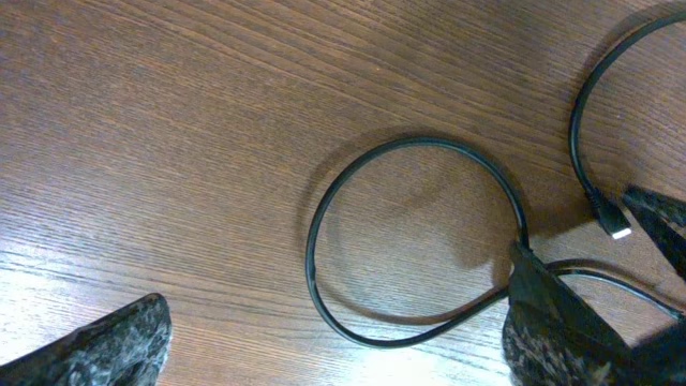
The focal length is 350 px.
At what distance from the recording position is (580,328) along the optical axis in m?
0.17

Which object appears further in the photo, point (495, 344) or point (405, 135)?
point (495, 344)

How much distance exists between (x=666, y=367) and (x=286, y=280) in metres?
0.20

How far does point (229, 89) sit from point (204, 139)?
0.03 metres

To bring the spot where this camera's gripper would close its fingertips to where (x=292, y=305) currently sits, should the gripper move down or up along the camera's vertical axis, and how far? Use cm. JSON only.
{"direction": "down", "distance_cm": 4.3}

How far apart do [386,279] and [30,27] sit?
24.9 cm

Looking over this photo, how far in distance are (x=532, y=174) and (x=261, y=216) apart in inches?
7.15

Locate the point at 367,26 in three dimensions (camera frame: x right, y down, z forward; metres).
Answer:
(0.013, -0.095, 0.197)

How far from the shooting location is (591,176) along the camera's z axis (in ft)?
0.78

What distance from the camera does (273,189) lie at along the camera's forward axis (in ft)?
0.71

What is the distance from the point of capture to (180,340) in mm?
238

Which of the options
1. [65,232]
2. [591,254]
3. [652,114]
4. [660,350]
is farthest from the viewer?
[591,254]

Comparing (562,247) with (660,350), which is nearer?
(660,350)

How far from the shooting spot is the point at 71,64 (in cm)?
18.6

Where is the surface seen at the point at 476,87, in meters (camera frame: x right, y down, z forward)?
(0.081, -0.065, 0.213)

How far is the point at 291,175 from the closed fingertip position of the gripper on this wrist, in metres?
0.13

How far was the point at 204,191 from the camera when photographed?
0.21m

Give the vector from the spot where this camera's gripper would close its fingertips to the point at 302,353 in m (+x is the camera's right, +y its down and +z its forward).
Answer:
(-0.029, 0.082, 0.156)

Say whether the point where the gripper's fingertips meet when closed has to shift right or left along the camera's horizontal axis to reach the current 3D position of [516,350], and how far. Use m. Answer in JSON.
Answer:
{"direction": "right", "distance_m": 0.046}

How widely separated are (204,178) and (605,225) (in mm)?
272

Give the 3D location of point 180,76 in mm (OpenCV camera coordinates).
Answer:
(-91, -65, 193)

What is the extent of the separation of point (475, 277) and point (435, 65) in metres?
0.15

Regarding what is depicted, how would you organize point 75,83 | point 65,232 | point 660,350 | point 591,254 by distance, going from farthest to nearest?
point 591,254
point 65,232
point 75,83
point 660,350

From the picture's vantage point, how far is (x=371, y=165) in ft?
0.72

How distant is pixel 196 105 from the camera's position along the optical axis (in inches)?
7.81

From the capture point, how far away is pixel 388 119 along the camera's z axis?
0.21 metres
